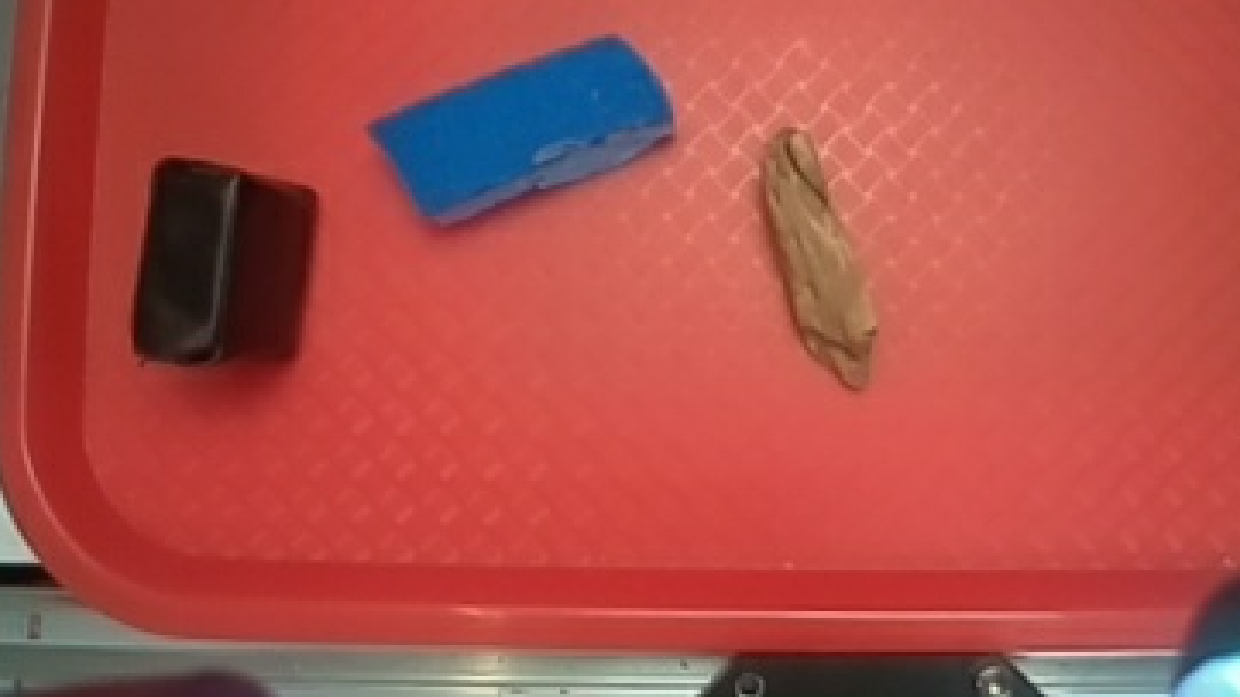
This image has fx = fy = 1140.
Give me the width of the blue sponge, please. In centimeters, please. Leave out the unit.
Answer: 3.2
Tell me the actual length of the blue sponge. In centimeters, please. Leave out the unit.
Answer: 7.0
Camera-to-red tray range in centimeters? Leave out the unit.
Answer: 29.8
